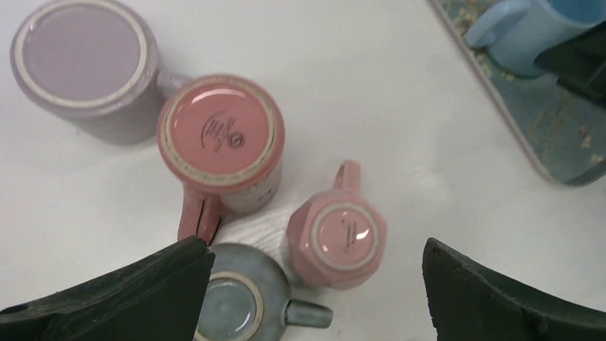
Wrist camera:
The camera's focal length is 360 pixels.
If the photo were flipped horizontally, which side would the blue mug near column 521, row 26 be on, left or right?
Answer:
Left.
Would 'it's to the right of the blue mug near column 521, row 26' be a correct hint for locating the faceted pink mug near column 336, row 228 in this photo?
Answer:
No.
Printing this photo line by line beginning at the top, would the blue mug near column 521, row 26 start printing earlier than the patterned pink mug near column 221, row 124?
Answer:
Yes.
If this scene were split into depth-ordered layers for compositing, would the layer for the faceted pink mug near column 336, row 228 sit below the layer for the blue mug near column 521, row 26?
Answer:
No.
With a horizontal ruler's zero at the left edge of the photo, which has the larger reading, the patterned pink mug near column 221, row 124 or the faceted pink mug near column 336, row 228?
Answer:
The faceted pink mug.
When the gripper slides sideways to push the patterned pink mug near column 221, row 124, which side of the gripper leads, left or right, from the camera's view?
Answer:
Left.
